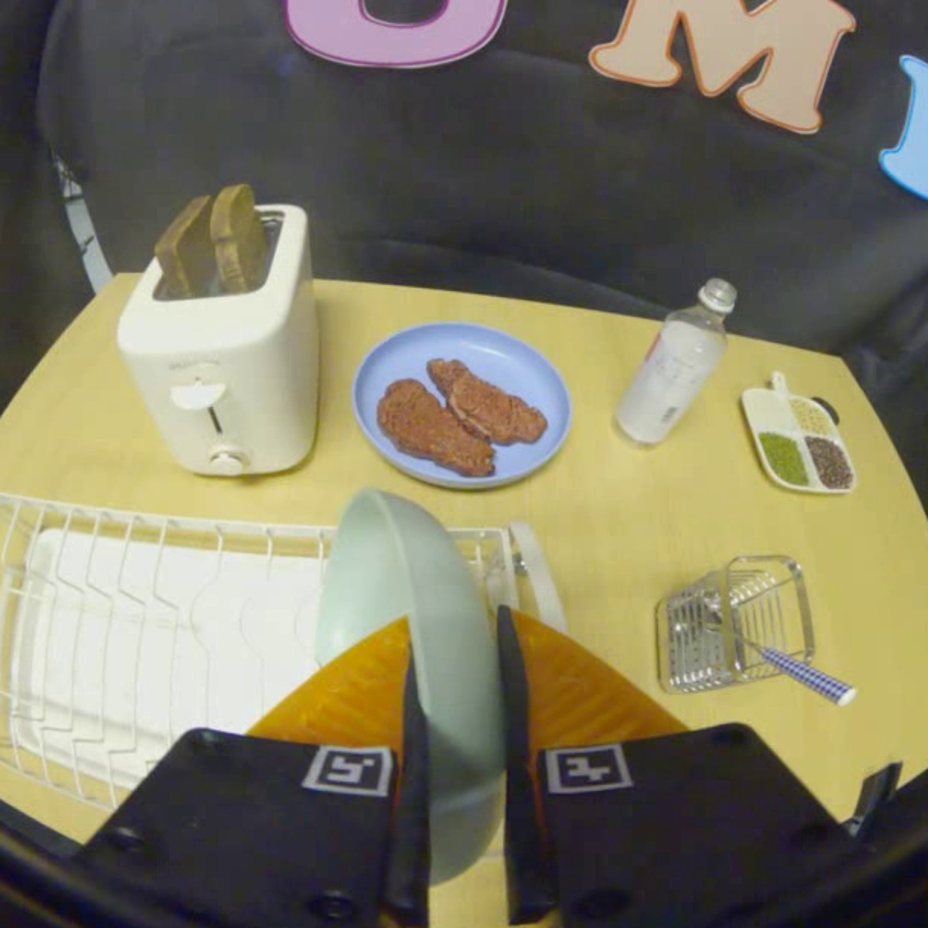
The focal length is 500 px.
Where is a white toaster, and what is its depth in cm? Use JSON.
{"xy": [221, 351], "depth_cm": 27.3}
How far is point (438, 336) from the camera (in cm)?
50.3
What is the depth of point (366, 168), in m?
0.548
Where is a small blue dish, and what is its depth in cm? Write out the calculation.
Position in the image: (499, 358)
Endpoints: (354, 406), (569, 406)
Size in pixels = 569 − 354 = 215 px
Actual size ≈ 19.9 cm
Distance = focal length × actual size ÷ size in pixels = 500 × 19.9 ÷ 215 = 46.3 cm
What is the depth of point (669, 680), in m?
0.304
